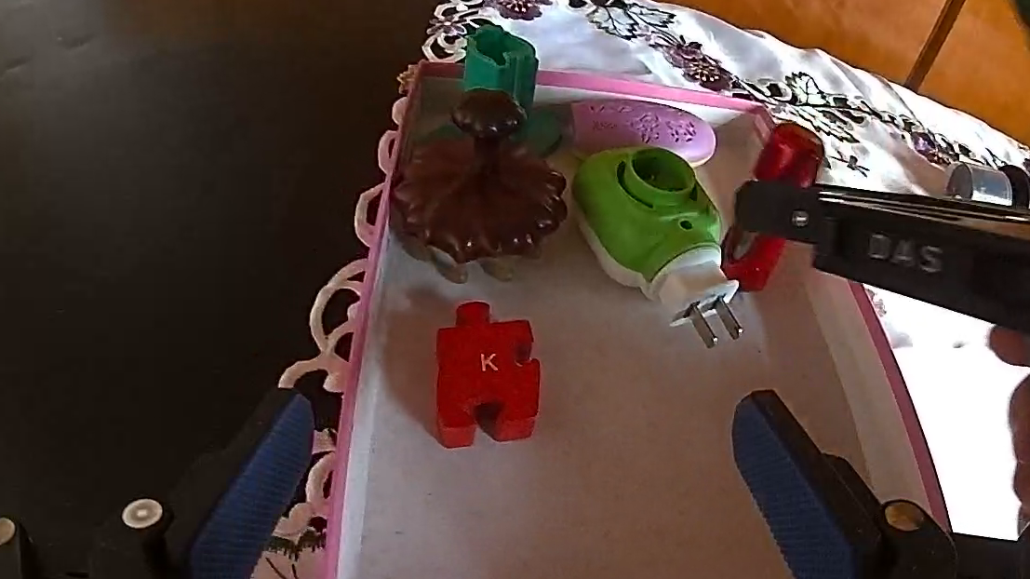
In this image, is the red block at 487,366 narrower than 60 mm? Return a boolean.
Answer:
True
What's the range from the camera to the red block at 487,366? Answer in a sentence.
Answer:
Along the camera's viewing axis, the red block at 487,366 is 17.6 cm out.
